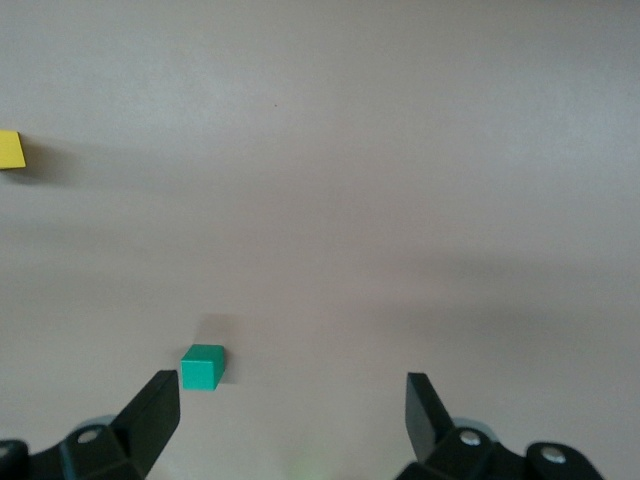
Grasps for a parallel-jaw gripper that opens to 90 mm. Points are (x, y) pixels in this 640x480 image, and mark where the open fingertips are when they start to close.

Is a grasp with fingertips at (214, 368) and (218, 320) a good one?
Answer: No

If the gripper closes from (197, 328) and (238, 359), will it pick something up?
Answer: No

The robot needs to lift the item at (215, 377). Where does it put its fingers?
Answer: [[180, 356], [223, 382]]

